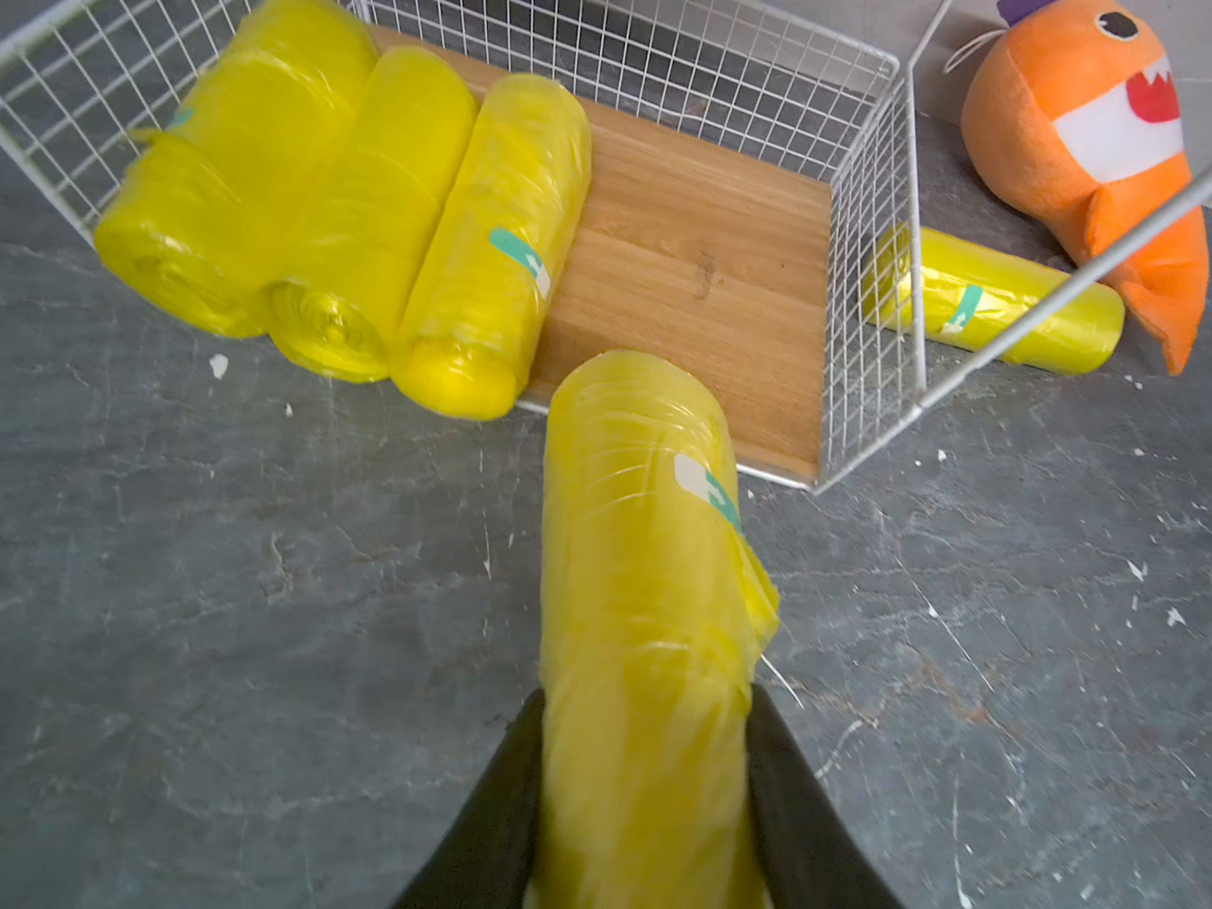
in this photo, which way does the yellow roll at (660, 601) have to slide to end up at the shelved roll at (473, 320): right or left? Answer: Left
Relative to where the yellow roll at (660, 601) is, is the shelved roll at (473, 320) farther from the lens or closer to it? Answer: Farther
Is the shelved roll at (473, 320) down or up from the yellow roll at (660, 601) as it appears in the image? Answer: Up
